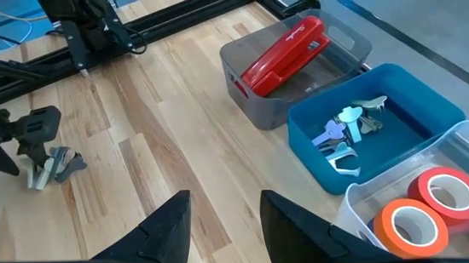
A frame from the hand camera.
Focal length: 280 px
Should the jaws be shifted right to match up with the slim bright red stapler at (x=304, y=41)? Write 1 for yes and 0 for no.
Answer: 1
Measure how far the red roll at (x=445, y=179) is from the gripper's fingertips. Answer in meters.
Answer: 0.334m
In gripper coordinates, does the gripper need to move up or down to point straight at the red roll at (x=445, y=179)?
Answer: Down
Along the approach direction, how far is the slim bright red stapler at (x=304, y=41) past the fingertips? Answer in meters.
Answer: 0.361m
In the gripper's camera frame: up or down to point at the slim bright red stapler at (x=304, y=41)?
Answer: Up
